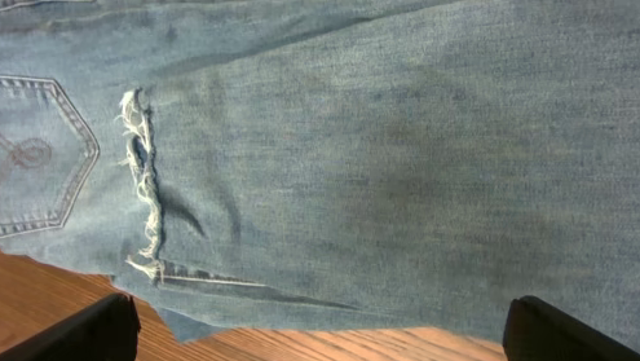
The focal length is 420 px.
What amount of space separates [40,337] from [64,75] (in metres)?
0.289

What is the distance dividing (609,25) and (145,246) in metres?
0.320

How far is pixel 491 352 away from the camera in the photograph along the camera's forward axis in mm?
250

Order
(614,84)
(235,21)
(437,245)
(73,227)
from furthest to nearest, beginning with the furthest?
(73,227) → (235,21) → (437,245) → (614,84)

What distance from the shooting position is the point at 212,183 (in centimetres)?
29.5

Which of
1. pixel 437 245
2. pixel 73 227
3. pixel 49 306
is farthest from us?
pixel 49 306

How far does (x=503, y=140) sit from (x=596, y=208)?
5.5 centimetres

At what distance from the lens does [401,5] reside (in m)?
0.233

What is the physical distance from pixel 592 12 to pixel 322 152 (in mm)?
161

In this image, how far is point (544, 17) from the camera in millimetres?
209

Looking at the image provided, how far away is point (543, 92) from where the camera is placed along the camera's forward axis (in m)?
0.213

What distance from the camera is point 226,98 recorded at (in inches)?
11.12

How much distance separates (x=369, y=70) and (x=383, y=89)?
14 mm

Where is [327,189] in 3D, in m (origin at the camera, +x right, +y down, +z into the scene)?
(0.005, 0.006, 0.268)

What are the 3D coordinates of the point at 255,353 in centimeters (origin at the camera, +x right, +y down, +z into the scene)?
(-4.8, 12.8, 31.6)

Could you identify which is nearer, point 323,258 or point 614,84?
point 614,84

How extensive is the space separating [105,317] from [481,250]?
19.9 centimetres

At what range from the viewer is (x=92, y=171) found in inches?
12.29

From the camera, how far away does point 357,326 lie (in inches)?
10.98

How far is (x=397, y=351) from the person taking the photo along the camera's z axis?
0.273 metres

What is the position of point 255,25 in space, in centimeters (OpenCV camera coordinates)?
(-4.2, -10.1, 26.8)

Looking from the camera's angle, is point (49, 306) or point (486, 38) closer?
point (486, 38)

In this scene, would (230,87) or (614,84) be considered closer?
(614,84)
